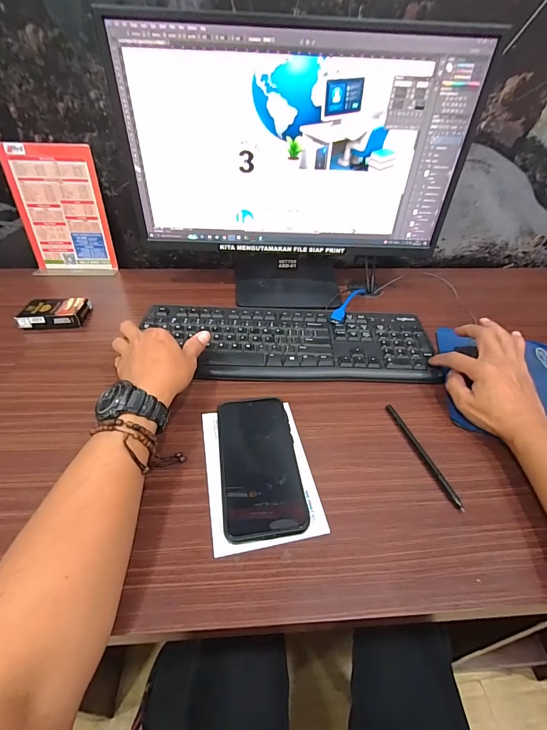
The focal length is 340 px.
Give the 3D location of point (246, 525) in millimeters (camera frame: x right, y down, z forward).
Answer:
(-25, 146, 314)

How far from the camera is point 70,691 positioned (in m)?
0.217

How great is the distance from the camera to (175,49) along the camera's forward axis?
433mm

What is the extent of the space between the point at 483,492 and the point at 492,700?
82.8cm

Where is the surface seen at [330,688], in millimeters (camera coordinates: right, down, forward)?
(130, 743, 792)

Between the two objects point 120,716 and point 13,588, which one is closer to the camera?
point 13,588

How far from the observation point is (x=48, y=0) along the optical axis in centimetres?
46.8

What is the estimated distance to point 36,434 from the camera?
394 mm

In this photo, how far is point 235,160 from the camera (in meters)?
0.511

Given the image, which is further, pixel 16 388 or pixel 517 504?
pixel 16 388

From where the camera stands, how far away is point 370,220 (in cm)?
57.1

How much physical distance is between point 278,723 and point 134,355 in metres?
0.501

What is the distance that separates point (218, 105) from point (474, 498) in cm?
57.9

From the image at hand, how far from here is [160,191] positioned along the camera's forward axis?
0.537 m

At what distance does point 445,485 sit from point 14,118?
2.662 feet

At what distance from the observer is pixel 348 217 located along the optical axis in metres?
0.568

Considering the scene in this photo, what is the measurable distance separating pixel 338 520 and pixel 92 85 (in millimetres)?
700

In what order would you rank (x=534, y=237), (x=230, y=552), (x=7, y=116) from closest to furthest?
(x=230, y=552), (x=7, y=116), (x=534, y=237)

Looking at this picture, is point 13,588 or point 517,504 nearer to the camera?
point 13,588

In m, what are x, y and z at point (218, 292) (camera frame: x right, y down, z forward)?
(-0.105, -0.138, 0.655)

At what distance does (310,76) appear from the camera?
450 mm

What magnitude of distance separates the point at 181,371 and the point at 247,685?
1.366ft

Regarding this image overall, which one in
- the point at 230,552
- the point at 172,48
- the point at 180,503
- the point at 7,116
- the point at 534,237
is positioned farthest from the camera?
the point at 534,237
